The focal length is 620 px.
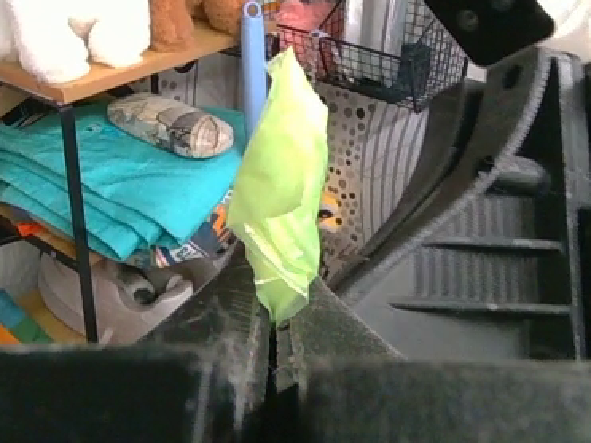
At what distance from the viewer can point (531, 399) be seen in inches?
1.36

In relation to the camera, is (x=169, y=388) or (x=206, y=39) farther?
(x=206, y=39)

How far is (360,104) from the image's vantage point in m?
0.905

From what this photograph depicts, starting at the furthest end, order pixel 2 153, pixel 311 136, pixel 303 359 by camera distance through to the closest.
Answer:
pixel 2 153 → pixel 311 136 → pixel 303 359

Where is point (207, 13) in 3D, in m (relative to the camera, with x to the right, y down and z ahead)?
(-0.091, -0.216, 0.628)

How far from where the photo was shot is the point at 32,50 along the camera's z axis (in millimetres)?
481

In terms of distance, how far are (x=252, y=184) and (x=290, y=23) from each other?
672 mm

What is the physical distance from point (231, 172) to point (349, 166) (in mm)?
362

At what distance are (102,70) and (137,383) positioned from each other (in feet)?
1.739

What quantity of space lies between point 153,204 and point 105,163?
0.075 meters

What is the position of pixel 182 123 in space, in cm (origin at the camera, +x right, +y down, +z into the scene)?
(-11.5, -10.0, 62.3)

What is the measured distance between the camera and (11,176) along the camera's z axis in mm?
592

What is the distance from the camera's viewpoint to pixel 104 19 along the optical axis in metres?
0.515

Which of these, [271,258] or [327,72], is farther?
[327,72]

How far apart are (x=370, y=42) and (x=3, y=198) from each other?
16.27 inches

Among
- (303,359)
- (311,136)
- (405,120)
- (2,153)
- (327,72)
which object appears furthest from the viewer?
(405,120)

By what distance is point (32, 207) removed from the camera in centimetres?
57.9

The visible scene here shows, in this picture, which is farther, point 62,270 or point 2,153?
point 62,270

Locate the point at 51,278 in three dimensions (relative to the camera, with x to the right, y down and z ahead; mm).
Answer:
(-295, 68, 749)

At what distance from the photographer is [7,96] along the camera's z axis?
2.165ft

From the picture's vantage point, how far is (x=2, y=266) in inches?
29.86

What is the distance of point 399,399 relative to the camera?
0.034 meters

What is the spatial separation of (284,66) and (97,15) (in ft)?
1.532
